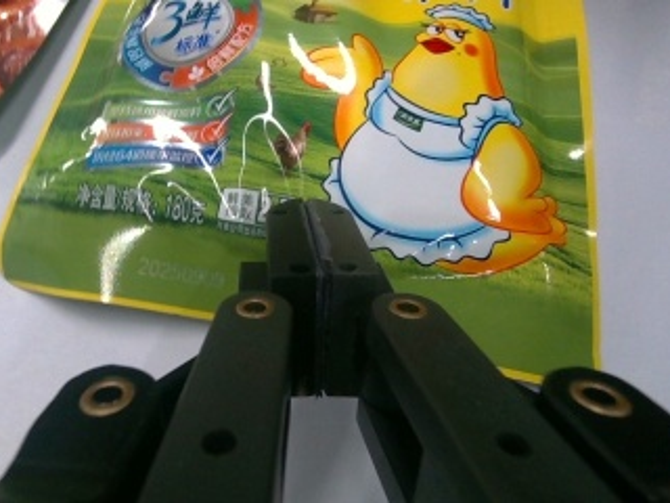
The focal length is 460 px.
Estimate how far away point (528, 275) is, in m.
0.104
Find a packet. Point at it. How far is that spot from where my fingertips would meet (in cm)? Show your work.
Where the fingertips would meet: at (314, 259), depth ~ 11.2 cm
Packet: at (392, 107), depth ~ 11.5 cm
Ahead = object depth - fingertip depth = 11.5 - 11.2 = 0.3 cm
Right of the fingertips ~ 2.0 cm
Down from the fingertips ~ -3.8 cm
Straight-line distance = sqrt(ahead**2 + right**2 + down**2) = sqrt(0.3**2 + 2.0**2 + (-3.8)**2) = 4.3 cm
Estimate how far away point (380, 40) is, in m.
0.122
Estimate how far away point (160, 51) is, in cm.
12.4
